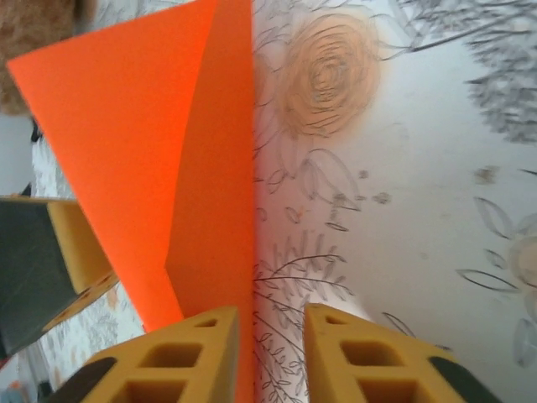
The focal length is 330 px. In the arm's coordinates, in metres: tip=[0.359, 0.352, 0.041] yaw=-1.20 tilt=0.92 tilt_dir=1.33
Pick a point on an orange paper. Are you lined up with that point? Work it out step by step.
Orange paper: at (140, 102)
Going straight down, the gripper lands at: (323, 304)
Gap right in the picture ≈ -0.032 m
Gap up in the picture ≈ 0.064 m
Picture right, in the arm's axes = (cos(yaw), sin(yaw)) = (cos(-1.20), sin(-1.20)) = (0.362, -0.932)
Picture up, in the arm's axes = (-sin(yaw), cos(yaw)) = (0.932, 0.362)
Move = gap right × picture right + gap up × picture up = -0.032 × (0.362, -0.932) + 0.064 × (0.932, 0.362) = (0.048, 0.053) m
New position = tip + move = (0.359, 0.352) + (0.048, 0.053) = (0.407, 0.405) m
Distance to move = √(0.048² + 0.053²) = 0.072 m
Lined up (within 0.02 m)? 0.072 ≥ 0.02, so no
